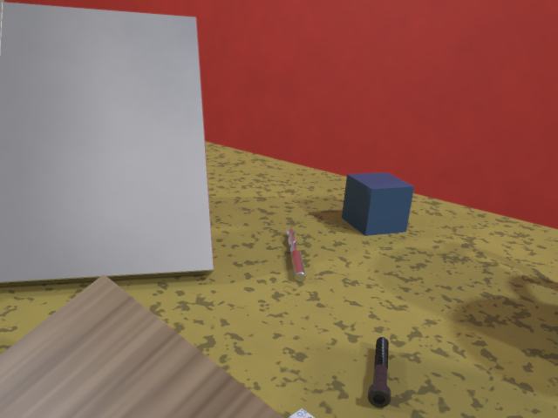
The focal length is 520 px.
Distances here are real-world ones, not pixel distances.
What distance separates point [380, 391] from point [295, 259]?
5 inches.
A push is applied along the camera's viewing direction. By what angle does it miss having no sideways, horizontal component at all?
70°.
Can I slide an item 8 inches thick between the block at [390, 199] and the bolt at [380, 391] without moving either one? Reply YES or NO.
NO.
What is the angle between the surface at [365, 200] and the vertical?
1°.
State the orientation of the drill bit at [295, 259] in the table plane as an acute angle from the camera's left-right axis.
87°.
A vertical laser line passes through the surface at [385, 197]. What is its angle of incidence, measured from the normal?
90°.
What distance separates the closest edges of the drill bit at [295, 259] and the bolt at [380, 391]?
3 inches.
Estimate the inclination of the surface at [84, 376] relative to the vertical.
64°.
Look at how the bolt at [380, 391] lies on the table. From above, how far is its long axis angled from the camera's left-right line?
77°.
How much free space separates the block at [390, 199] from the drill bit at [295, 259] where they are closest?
2 inches.
